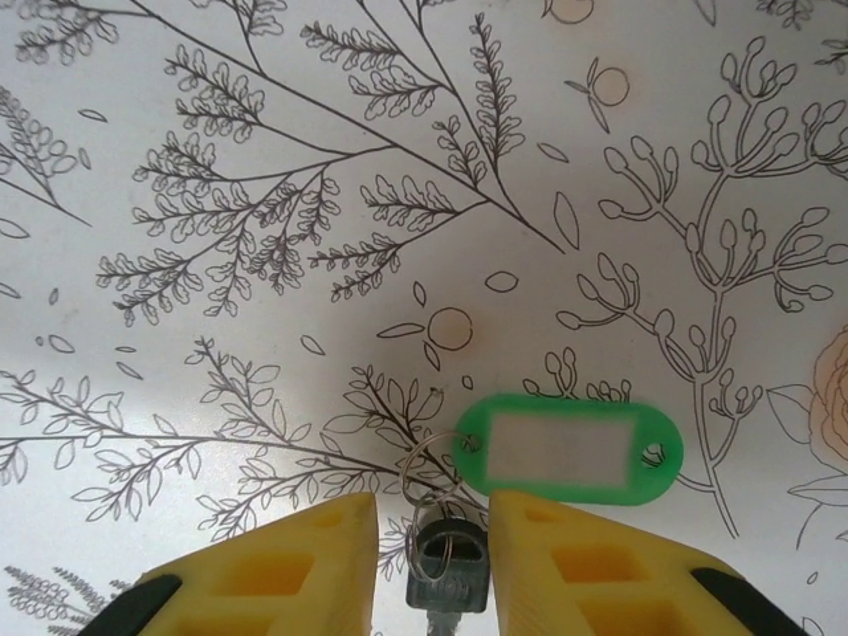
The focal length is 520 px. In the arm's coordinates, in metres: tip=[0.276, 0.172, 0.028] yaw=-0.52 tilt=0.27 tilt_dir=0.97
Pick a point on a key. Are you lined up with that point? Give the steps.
Key: at (449, 586)
Going straight down, the gripper lands at: (431, 471)
Offset right in the image ≈ 0.004 m
Offset up in the image ≈ -0.025 m
Image right, in the arm's axes = (cos(yaw), sin(yaw)) = (cos(-0.52), sin(-0.52)) = (0.868, -0.497)
Image up, in the arm's axes = (-sin(yaw), cos(yaw)) = (0.497, 0.868)
Move = offset right × image right + offset up × image up = 0.004 × (0.868, -0.497) + (-0.025) × (0.497, 0.868) = (-0.009, -0.024) m
Goal = tip + move = (0.276, 0.172) + (-0.009, -0.024) = (0.267, 0.148) m
Length of the move = √((-0.009)² + (-0.024)²) = 0.026 m
Lined up (within 0.02 m)? 0.026 ≥ 0.02, so no
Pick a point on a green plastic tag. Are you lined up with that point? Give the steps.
Green plastic tag: at (566, 449)
Going straight down, the gripper lands at: (431, 471)
Offset right in the image ≈ 0.030 m
Offset up in the image ≈ 0.004 m
Image right, in the arm's axes = (cos(yaw), sin(yaw)) = (cos(-0.52), sin(-0.52)) = (0.868, -0.497)
Image up, in the arm's axes = (-sin(yaw), cos(yaw)) = (0.497, 0.868)
Move = offset right × image right + offset up × image up = 0.030 × (0.868, -0.497) + 0.004 × (0.497, 0.868) = (0.028, -0.011) m
Goal = tip + move = (0.276, 0.172) + (0.028, -0.011) = (0.304, 0.161) m
Length of the move = √(0.028² + (-0.011)²) = 0.030 m
Lined up (within 0.02 m)? 0.030 ≥ 0.02, so no
